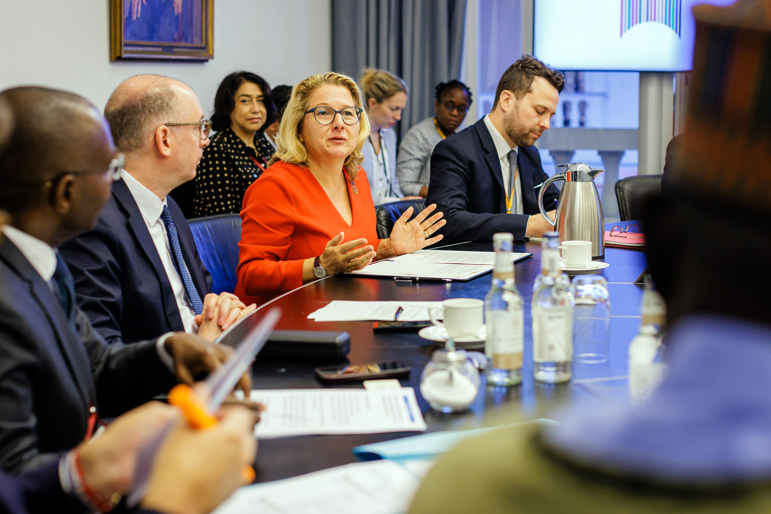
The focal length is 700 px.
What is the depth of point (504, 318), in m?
1.087
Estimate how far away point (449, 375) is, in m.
1.004
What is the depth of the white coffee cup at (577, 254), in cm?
204.3
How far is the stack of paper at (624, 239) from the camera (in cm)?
258.6
